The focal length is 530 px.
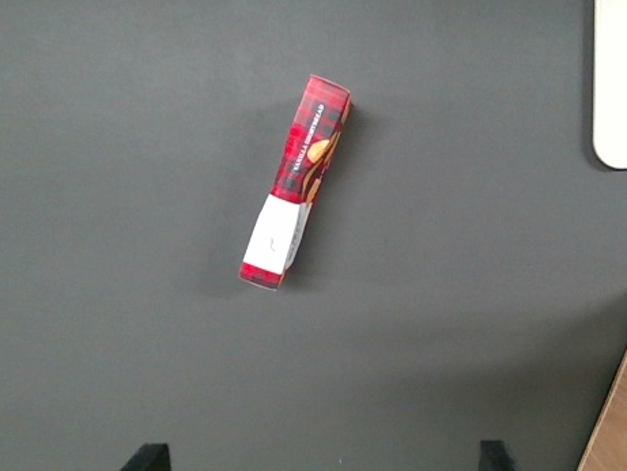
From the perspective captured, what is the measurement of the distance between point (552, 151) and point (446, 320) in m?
0.235

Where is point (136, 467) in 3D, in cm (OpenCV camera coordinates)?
(-4.4, 5.8, 13.1)

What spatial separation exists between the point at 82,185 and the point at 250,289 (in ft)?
0.745

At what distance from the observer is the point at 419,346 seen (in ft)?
2.087

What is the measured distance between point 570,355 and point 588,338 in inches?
1.22

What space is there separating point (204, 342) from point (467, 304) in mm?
325

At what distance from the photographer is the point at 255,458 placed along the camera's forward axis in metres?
0.665

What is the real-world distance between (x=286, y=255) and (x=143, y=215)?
0.205m

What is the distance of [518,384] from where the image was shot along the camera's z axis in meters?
0.633

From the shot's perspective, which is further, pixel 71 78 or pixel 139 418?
pixel 139 418

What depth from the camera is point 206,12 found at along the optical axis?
61.1 centimetres

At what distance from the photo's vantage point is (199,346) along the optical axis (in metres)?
0.654

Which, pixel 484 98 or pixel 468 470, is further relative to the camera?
pixel 468 470

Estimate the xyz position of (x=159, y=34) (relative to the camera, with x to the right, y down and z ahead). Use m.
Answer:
(-0.168, -0.220, 0.617)

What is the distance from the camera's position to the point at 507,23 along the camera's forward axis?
0.590 meters

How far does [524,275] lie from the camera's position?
61.9 centimetres

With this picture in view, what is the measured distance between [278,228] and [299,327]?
16.6 centimetres

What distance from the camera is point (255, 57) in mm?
613

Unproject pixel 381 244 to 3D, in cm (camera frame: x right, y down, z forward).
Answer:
(8.2, 1.1, 62.6)

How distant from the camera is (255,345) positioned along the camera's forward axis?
64.9 cm

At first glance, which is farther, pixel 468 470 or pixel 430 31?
pixel 468 470
